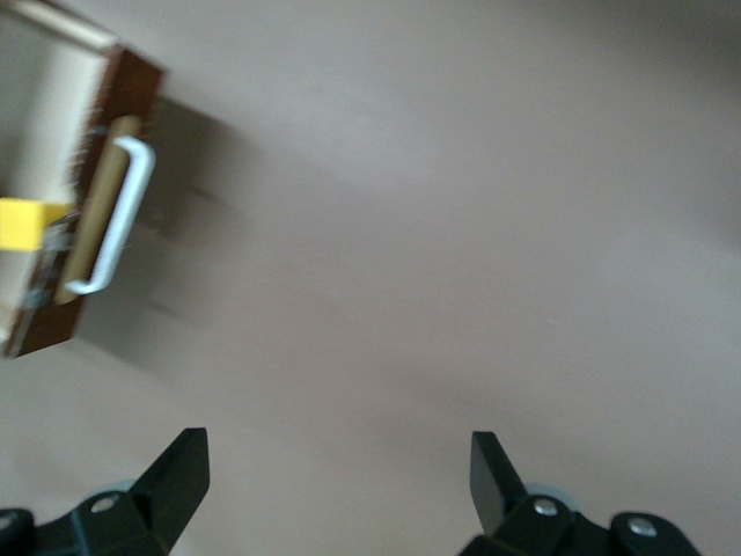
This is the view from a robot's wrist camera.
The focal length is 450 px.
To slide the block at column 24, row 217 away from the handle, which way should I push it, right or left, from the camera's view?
left
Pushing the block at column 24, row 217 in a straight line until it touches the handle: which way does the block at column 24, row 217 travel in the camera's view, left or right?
right
